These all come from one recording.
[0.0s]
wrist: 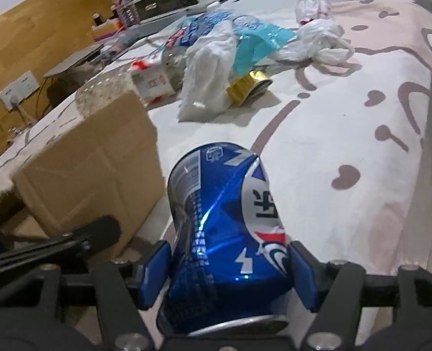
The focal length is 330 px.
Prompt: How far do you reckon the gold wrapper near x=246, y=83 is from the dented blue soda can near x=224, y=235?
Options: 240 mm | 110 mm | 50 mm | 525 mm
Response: 240 mm

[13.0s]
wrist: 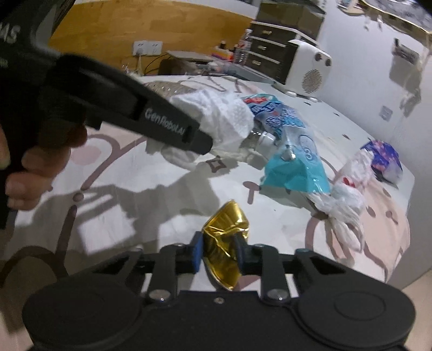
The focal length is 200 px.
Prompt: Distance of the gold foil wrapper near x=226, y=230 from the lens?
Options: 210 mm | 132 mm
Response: 132 mm

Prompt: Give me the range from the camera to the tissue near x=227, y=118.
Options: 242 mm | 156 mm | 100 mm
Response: 156 mm

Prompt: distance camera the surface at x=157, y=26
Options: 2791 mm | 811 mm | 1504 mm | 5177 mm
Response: 811 mm

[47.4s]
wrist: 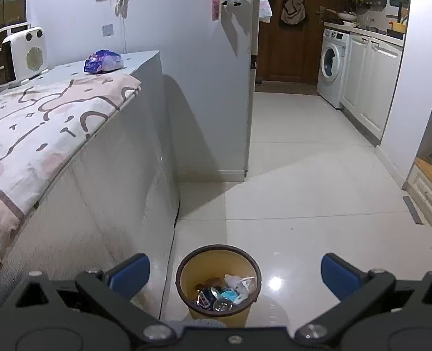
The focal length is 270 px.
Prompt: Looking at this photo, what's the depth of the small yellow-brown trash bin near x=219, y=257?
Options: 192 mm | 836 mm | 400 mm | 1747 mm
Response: 836 mm

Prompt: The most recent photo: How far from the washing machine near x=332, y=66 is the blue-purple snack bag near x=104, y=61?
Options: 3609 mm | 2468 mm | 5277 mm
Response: 2468 mm

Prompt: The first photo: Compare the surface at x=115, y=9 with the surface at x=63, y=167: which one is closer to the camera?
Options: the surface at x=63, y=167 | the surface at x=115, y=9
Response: the surface at x=63, y=167

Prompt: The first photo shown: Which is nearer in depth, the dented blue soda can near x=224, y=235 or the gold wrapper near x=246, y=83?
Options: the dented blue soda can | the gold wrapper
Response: the dented blue soda can

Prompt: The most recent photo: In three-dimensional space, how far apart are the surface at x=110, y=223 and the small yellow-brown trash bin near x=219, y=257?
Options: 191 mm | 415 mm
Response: 415 mm

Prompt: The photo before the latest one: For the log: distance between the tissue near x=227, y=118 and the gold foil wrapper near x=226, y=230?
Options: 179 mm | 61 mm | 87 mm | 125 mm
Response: 87 mm

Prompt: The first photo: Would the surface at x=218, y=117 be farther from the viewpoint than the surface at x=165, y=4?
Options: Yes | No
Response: No

